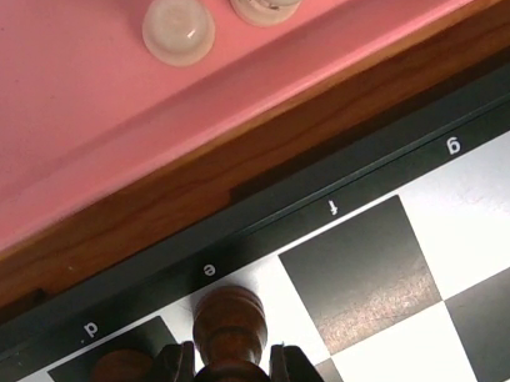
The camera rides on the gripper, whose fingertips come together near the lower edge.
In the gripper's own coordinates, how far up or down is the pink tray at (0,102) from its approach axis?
up 4.3 centimetres
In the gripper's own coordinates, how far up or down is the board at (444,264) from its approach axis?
up 0.6 centimetres
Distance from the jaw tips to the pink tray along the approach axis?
4.2 centimetres
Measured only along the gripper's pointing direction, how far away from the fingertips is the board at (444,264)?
3.0 centimetres
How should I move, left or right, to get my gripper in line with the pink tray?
left
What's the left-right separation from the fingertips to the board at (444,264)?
right 5.2 centimetres
